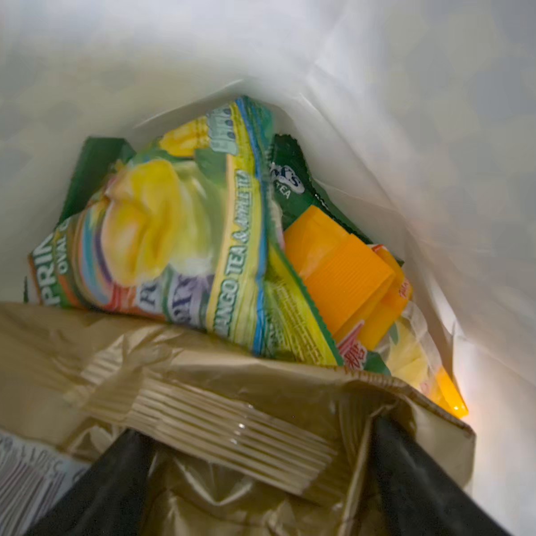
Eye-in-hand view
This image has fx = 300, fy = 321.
Check the distance from my fingertips to the brown packet at (x=144, y=371).
39 mm
